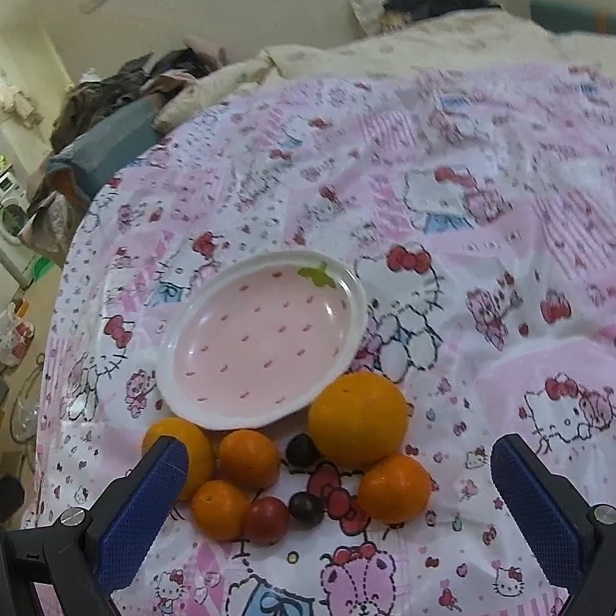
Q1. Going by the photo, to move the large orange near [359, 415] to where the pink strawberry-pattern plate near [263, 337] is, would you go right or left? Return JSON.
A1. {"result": "left"}

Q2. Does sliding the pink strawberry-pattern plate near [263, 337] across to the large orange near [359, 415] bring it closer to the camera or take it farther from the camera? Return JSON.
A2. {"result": "closer"}

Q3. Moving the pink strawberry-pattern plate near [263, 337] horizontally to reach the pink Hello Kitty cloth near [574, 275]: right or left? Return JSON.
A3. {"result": "right"}

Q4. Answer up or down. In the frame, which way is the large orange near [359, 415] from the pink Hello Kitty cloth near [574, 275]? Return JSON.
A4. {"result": "down"}

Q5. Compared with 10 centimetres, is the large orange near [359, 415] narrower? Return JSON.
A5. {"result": true}

